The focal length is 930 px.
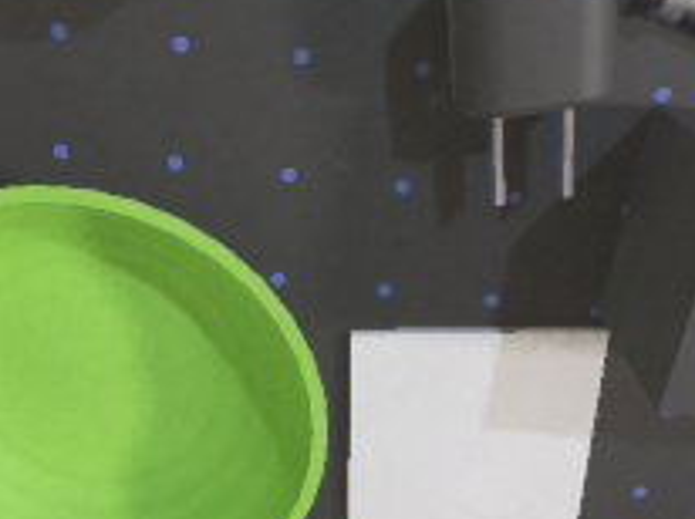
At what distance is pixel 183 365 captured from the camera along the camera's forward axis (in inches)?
8.10

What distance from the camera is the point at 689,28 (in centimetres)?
18.7

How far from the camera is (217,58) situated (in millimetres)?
185

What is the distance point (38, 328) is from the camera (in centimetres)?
20.1

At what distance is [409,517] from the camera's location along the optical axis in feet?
0.743
